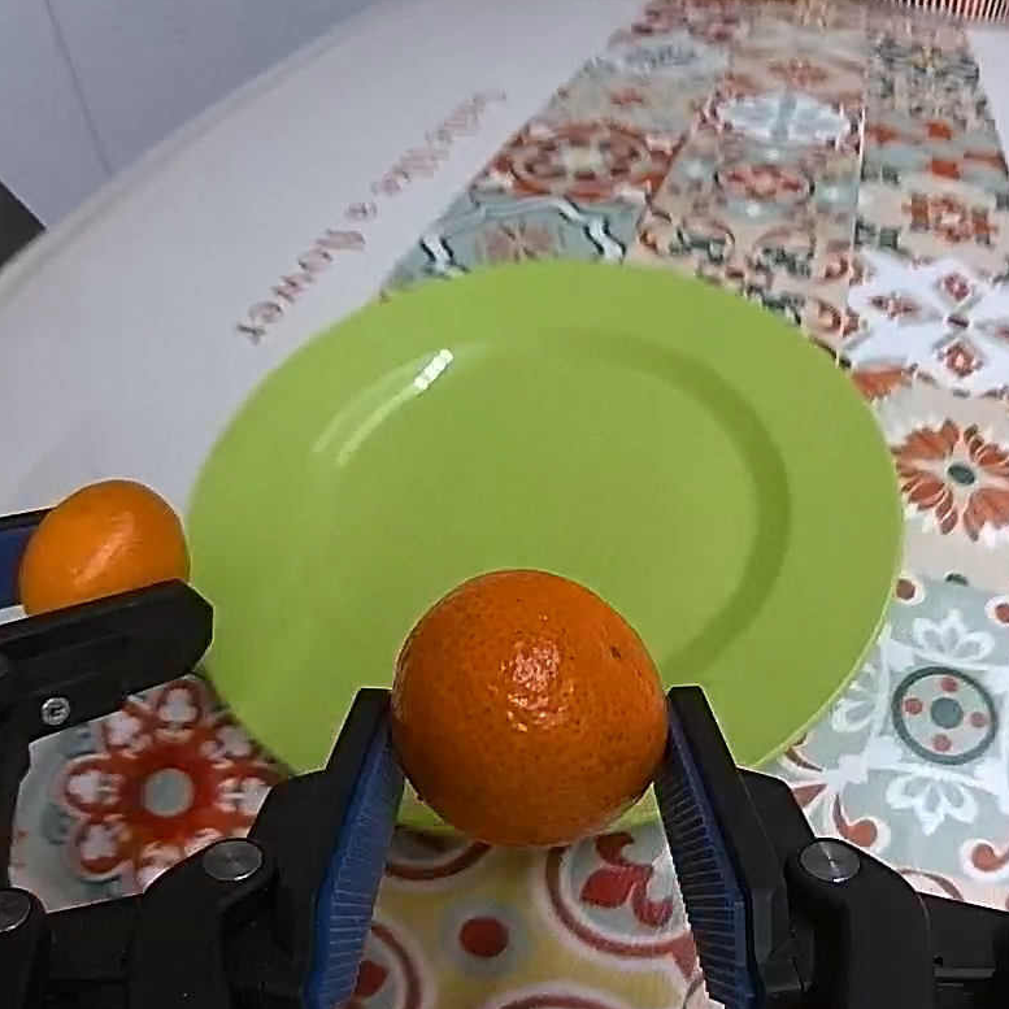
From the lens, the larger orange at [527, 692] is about 9.8 cm away.
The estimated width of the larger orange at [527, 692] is 3.8 cm.
